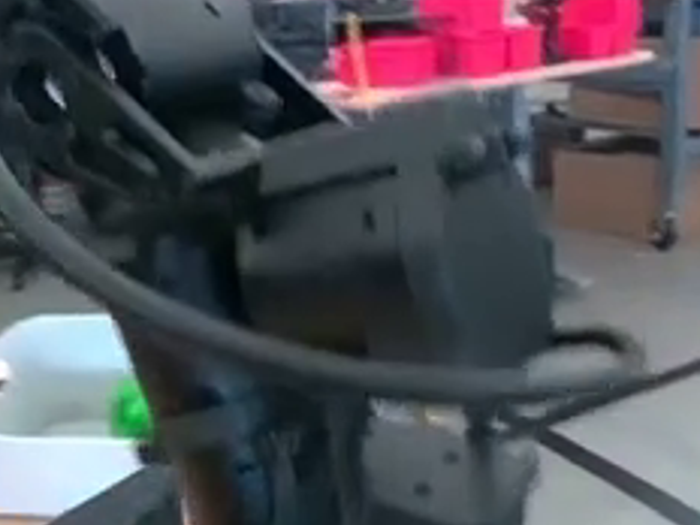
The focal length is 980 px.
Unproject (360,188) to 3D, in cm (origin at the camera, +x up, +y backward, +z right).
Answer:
(1.7, -23.8, 0.3)

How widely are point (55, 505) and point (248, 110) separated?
353 millimetres

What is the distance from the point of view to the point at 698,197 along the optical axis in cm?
374.0

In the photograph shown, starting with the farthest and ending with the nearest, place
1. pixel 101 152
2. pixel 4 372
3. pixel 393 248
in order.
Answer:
pixel 4 372 > pixel 101 152 > pixel 393 248

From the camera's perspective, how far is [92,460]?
0.537 metres

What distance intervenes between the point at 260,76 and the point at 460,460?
0.129 m

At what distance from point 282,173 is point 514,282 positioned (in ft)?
0.212

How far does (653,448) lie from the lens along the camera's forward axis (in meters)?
2.244

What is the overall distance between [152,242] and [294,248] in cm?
3.7

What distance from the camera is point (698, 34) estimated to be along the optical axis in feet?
11.726

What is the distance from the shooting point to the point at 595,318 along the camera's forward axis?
3.040m

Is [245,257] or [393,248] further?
[245,257]

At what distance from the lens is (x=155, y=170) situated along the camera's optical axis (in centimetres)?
24.9

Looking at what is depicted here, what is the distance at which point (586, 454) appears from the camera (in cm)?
223.2

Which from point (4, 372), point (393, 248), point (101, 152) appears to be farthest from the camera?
point (4, 372)

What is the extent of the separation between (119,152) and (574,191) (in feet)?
12.214

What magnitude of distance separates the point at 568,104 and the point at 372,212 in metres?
3.788

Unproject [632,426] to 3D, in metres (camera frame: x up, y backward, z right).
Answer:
(-0.403, -2.351, 0.689)

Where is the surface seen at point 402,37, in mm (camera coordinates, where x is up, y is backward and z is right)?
(651, -2904, 156)

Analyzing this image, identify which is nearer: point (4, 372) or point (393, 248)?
point (393, 248)

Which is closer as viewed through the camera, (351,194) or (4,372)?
(351,194)

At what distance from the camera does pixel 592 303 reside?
10.448 feet

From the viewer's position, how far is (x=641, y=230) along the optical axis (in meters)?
3.706
